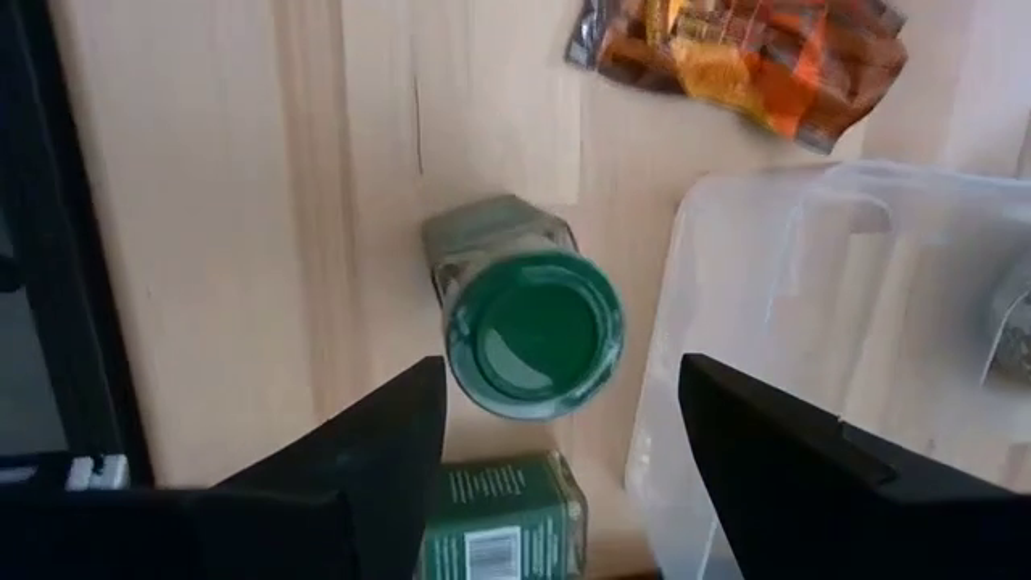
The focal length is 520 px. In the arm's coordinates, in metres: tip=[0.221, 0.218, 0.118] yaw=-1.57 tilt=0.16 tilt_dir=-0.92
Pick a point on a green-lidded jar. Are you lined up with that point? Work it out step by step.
Green-lidded jar: at (530, 329)
Going straight down, the gripper lands at: (549, 348)
Offset right in the image ≈ -0.005 m
Offset up in the image ≈ 0.005 m
Image right, in the arm's axes = (cos(yaw), sin(yaw)) = (cos(-1.57), sin(-1.57)) = (0.001, -1.000)
Image up, in the arm's axes = (-sin(yaw), cos(yaw)) = (1.000, 0.001)
Move = offset right * image right + offset up * image up = -0.005 * (0.001, -1.000) + 0.005 * (1.000, 0.001) = (0.005, 0.005) m
New position = tip + move = (0.221, 0.218) + (0.005, 0.005) = (0.226, 0.223) m
Length of the move = sqrt(0.005^2 + 0.005^2) = 0.007 m
Lined up (within 0.02 m)? 0.007 < 0.02, so yes
